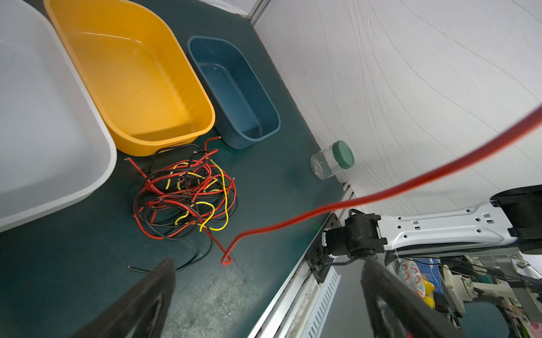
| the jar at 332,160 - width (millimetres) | 75 |
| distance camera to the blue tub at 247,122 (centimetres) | 48.9 |
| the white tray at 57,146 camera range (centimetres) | 23.8 |
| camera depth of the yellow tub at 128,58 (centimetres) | 34.5 |
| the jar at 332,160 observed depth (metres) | 0.556 |
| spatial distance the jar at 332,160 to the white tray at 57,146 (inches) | 21.8 |
